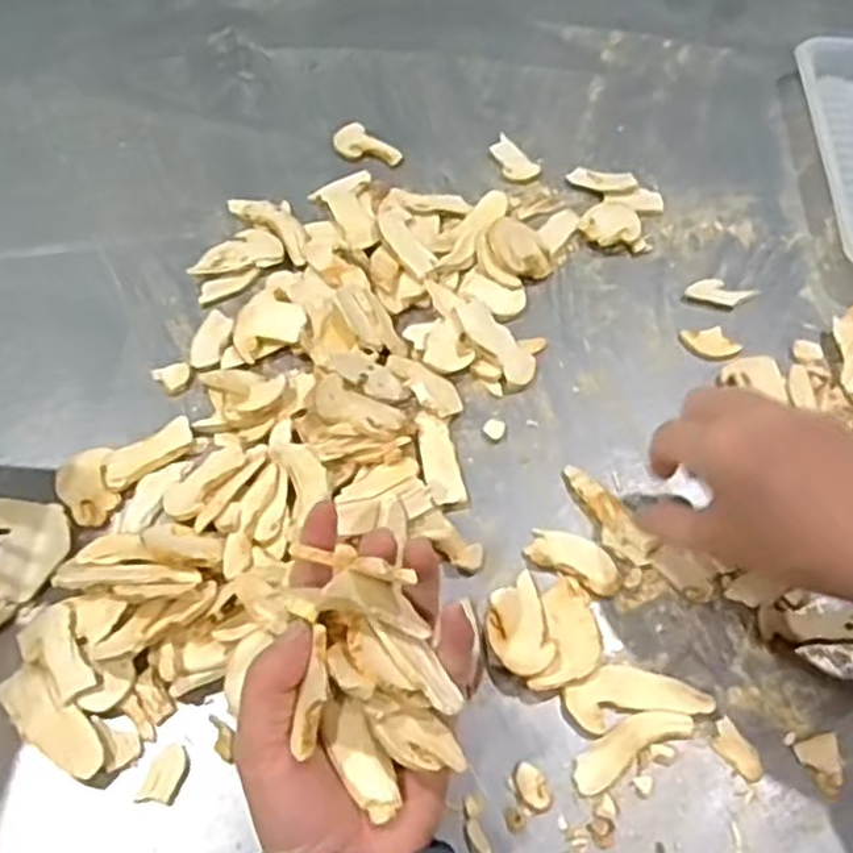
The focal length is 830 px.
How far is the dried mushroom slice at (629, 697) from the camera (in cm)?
39.3
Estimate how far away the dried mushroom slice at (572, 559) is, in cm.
43.0
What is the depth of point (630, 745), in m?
0.378
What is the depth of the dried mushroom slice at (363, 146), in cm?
60.5
